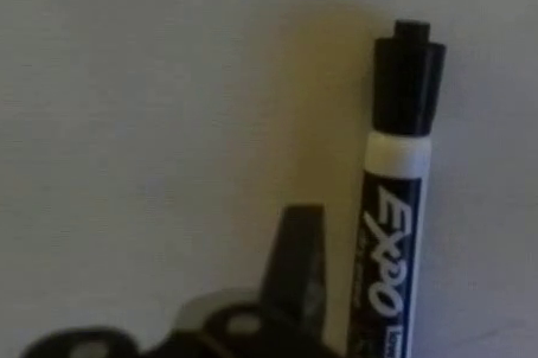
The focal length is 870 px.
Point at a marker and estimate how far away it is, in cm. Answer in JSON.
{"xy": [410, 58], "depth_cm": 21.6}
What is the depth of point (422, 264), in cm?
24.3
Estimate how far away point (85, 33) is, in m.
0.224
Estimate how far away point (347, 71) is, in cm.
23.1
